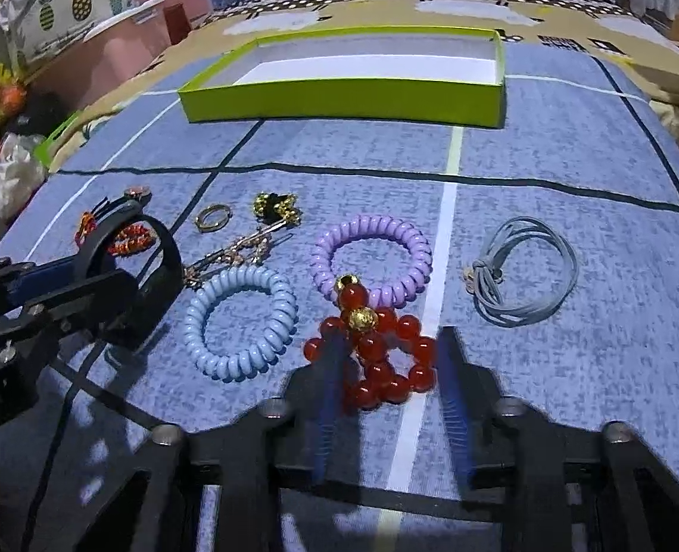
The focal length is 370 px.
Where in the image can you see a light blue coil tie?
[239,320]

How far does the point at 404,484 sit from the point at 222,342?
0.310 feet

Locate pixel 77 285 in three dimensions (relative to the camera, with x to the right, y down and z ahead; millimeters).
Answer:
(-104, 6, 117)

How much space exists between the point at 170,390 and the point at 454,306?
126mm

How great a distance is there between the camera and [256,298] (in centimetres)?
16.6

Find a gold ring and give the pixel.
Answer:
[210,217]

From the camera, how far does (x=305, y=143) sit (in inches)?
9.39

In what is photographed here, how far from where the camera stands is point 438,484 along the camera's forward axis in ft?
0.337

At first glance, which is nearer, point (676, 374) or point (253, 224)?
point (676, 374)

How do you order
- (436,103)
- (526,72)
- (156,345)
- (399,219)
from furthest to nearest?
1. (526,72)
2. (436,103)
3. (399,219)
4. (156,345)

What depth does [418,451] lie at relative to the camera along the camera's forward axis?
11.2 cm

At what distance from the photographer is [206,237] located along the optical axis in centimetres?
19.7

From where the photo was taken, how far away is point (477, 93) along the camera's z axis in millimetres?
206

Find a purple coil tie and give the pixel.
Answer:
(370, 258)

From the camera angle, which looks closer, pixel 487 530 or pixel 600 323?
pixel 487 530

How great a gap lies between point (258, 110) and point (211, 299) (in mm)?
182

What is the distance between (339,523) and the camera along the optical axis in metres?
0.100

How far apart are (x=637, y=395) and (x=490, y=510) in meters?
0.072

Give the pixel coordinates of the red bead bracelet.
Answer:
[379, 359]

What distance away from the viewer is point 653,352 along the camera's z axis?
0.108 meters

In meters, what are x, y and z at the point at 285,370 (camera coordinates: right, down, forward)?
(-0.022, 0.037, 0.141)
